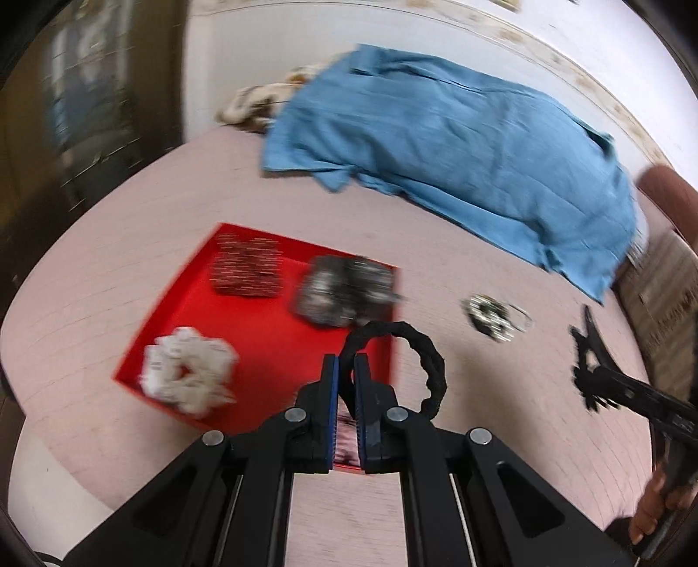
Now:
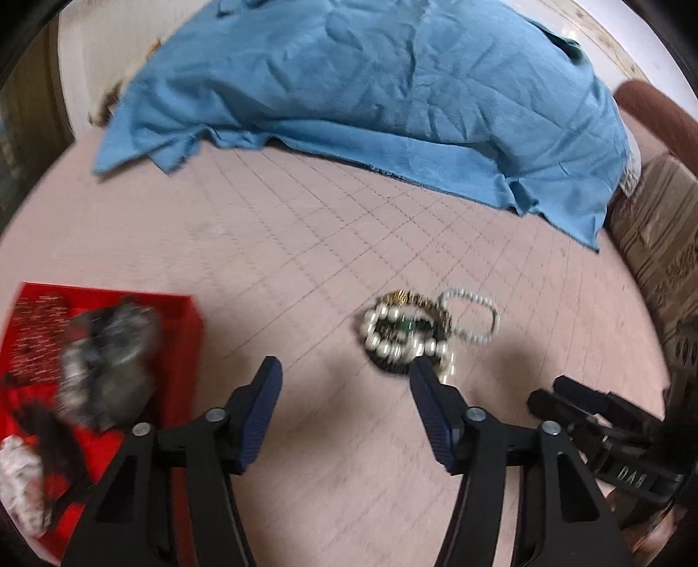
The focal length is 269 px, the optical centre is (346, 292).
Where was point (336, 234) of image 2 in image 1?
[449, 260]
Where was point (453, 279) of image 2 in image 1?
[509, 298]
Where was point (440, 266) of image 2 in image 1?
[502, 289]
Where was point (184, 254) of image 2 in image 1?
[364, 248]
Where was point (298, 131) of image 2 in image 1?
[417, 190]
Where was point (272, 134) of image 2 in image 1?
[399, 187]
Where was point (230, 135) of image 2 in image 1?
[369, 178]
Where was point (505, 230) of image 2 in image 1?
[538, 279]
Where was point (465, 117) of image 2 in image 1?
[523, 202]
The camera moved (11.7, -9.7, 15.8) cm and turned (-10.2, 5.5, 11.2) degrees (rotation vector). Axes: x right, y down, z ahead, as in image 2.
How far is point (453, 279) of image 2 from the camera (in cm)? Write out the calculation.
In image 1: (509, 298)
Lens distortion: too large to triangulate
Estimated depth ≈ 24.2 cm
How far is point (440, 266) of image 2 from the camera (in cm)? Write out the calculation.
In image 1: (502, 289)
Lens distortion: too large to triangulate
Estimated depth ≈ 24.9 cm
